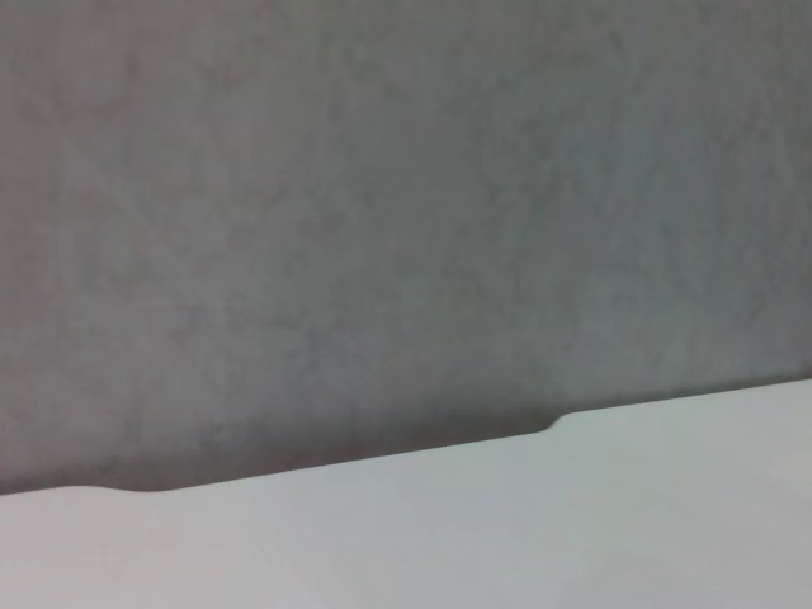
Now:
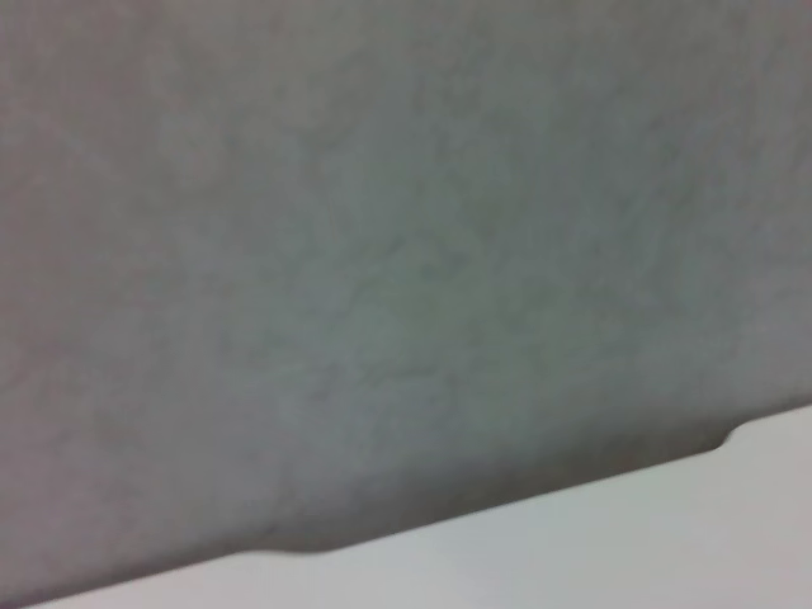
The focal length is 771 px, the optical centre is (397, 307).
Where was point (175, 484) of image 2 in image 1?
[14, 406]
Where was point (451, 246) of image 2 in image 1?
[323, 207]
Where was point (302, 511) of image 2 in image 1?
[145, 451]
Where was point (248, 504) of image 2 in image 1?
[89, 436]
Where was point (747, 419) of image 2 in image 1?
[576, 410]
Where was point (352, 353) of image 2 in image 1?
[214, 297]
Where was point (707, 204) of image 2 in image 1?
[558, 207]
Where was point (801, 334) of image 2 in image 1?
[627, 338]
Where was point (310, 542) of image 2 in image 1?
[149, 483]
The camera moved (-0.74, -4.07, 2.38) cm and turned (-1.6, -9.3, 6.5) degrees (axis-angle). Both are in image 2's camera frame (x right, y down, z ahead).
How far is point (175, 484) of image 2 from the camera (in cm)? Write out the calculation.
Same point in image 1: (14, 406)
Lens distortion: small
Corrected for the turn = (14, 406) rotated by (1.6, 9.3, -6.5) degrees = (172, 412)
Disparity in y = 412 - 484 = -72 px
Pixels from centre = 412 - 307 = 105 px
Depth = (focal length * move down - pixels from centre * move ahead) / disparity = (771 * (-4.07) - 105 * 2.38) / (-72) = (-3137.97 - 249.9) / (-72) = -3387.87 / (-72) = 47.1 cm
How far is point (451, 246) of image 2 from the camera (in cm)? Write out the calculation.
Same point in image 1: (323, 207)
Lens distortion: small
Corrected for the turn = (323, 207) rotated by (1.6, 9.3, -6.5) degrees = (436, 187)
Disparity in y = 187 - 246 = -59 px
Pixels from centre = 187 - 307 = -120 px
Depth = (focal length * move down - pixels from centre * move ahead) / disparity = (771 * (-4.07) - (-120) * 2.38) / (-59) = (-3137.97 - (-285.6)) / (-59) = -2852.37 / (-59) = 48.3 cm
